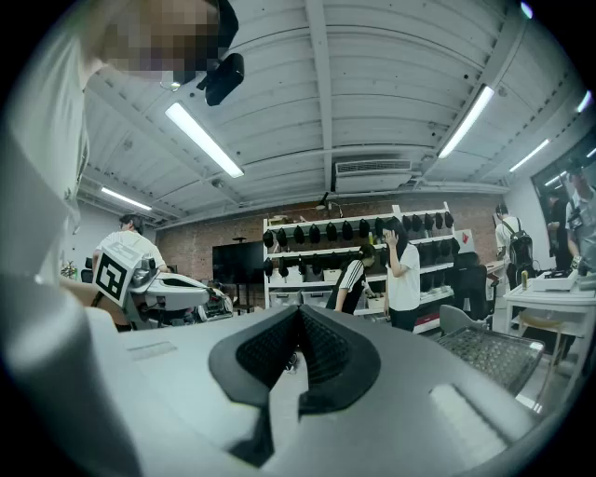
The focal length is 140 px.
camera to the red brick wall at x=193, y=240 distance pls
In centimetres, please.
Approximately 317.7 centimetres
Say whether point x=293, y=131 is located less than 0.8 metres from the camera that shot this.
No
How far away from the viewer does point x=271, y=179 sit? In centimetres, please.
Approximately 249.5 centimetres
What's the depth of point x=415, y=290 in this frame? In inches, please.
Approximately 36.8 inches
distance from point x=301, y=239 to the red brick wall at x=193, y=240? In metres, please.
Approximately 3.092 metres
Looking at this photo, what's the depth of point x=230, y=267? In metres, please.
Approximately 2.318 metres
